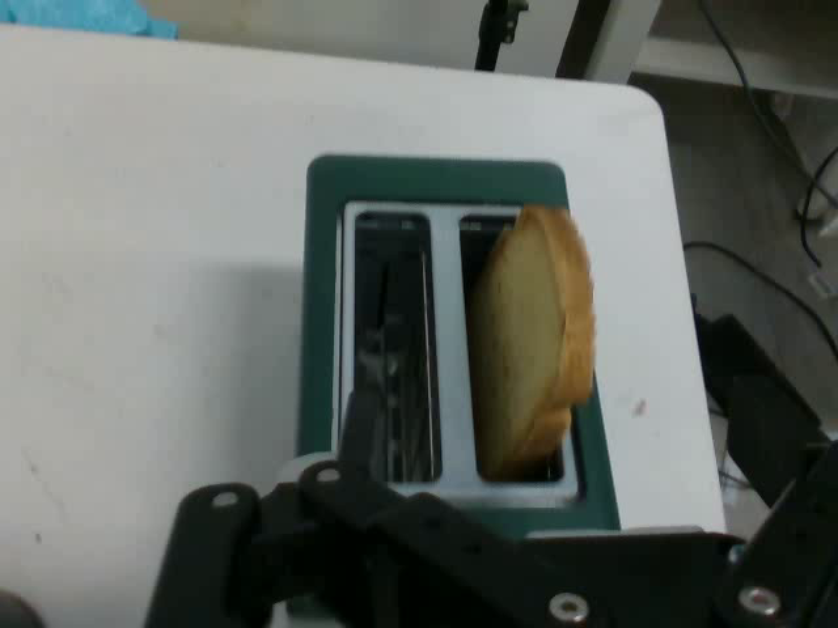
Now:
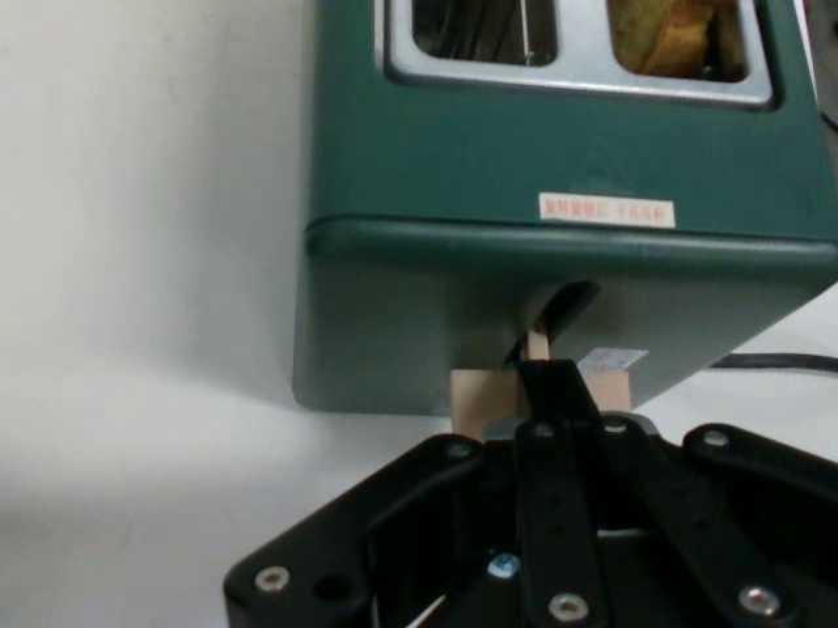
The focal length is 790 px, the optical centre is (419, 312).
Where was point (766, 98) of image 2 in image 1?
[574, 492]
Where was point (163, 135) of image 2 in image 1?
[200, 439]
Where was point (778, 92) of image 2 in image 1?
[583, 485]
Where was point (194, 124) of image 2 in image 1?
[223, 429]
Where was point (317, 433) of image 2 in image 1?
out of view
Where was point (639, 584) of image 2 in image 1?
on the gripper
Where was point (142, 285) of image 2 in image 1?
hidden
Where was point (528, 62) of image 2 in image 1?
[431, 458]
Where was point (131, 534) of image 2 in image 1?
out of view
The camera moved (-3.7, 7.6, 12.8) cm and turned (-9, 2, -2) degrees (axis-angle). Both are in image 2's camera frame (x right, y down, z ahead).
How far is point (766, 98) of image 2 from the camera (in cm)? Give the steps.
In image 1: (574, 492)
Lens distortion: small
Without the rotation = (574, 492) rotated by (9, -2, 2) degrees = (538, 369)
Disparity in y = 369 - 98 = 271 px
Pixels from centre = 369 - 312 = 57 px
Depth = (focal length * move down - pixels from centre * move ahead) / disparity = (790 * 7.6 - 57 * 12.8) / 271 = (6004 - 729.6) / 271 = 5274.4 / 271 = 19.5 cm
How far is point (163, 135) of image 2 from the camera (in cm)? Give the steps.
In image 1: (200, 439)
Lens distortion: small
Without the rotation = (200, 439) rotated by (9, -2, 2) degrees = (171, 306)
Disparity in y = 306 - 135 = 171 px
Pixels from centre = 306 - 312 = -6 px
Depth = (focal length * move down - pixels from centre * move ahead) / disparity = (790 * 7.6 - (-6) * 12.8) / 171 = (6004 - (-76.8)) / 171 = 6080.8 / 171 = 35.6 cm
